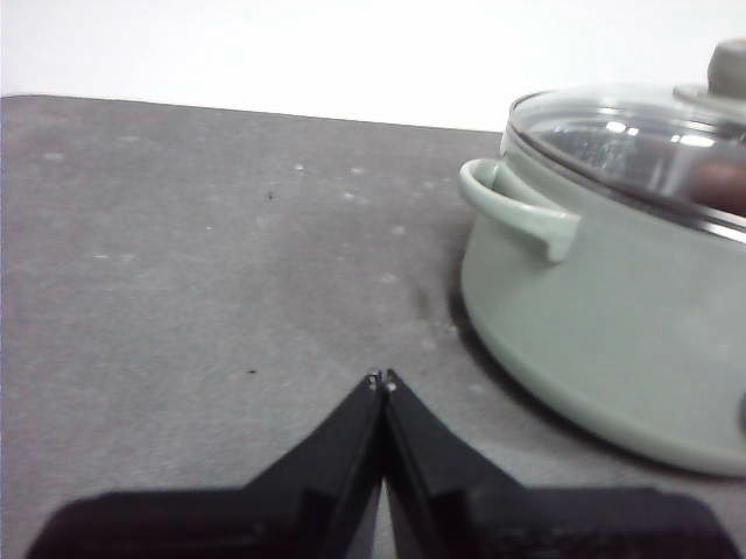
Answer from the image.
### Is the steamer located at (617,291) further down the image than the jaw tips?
No.

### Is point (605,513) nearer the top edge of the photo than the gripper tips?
No.

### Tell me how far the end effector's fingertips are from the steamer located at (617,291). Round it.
15 cm.

